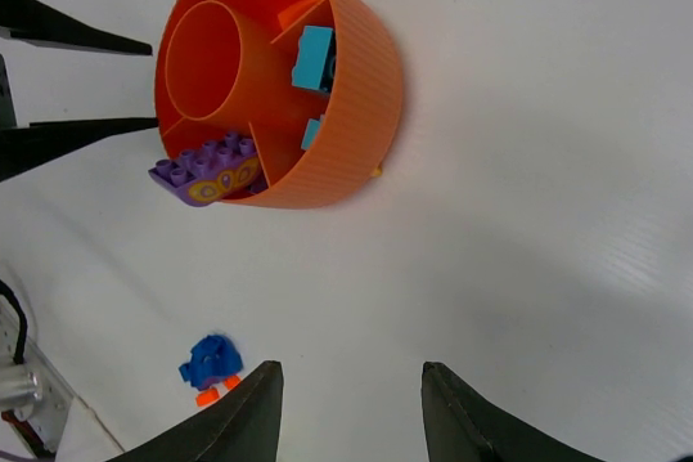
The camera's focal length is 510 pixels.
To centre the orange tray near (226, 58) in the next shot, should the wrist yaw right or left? left
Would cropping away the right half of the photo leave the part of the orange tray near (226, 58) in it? yes
